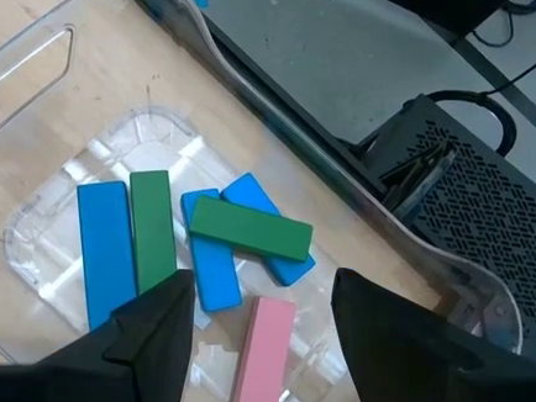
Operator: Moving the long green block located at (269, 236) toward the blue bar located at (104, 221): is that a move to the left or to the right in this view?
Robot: left
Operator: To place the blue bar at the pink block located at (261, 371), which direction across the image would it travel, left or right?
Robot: right
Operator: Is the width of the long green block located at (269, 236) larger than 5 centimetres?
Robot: no
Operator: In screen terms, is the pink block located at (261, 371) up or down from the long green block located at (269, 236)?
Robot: down
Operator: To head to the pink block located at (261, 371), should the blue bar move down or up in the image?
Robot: down
